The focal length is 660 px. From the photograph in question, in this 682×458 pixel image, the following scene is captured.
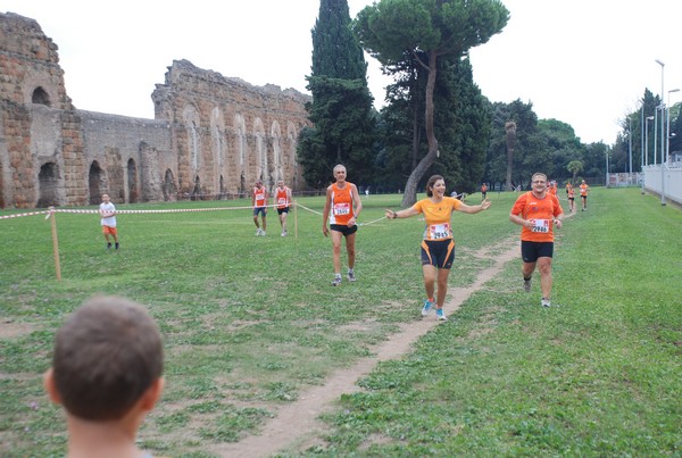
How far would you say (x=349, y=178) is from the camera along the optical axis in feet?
150

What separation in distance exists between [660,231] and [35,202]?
28.8 m

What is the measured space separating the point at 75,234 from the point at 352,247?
12.3 metres

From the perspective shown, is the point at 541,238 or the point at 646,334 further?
the point at 541,238

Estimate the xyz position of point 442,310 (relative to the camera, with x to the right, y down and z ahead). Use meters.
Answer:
(1.32, 1.06, 8.60)

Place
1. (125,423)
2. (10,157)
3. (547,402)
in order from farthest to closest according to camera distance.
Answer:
(10,157)
(547,402)
(125,423)

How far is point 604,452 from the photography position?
416cm

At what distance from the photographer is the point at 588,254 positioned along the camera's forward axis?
15648 millimetres

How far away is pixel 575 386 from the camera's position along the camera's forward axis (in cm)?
543

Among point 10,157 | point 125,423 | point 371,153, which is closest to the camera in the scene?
point 125,423

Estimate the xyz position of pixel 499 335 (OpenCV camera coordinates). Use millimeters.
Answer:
(1761, 1187, 7348)

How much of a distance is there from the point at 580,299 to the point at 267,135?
5502cm

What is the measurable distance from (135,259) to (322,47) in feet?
152

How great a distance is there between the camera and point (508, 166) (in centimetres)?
7662

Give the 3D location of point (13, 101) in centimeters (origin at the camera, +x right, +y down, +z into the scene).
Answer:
(-1636, -635, 3300)

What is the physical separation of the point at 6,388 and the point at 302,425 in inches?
102

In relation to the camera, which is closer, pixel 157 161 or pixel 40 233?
pixel 40 233

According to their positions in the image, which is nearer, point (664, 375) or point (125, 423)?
point (125, 423)

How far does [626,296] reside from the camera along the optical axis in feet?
32.0

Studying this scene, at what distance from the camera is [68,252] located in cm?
1552

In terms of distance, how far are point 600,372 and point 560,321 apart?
2172mm

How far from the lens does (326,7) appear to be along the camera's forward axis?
58844 millimetres

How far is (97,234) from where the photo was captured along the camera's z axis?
20406mm
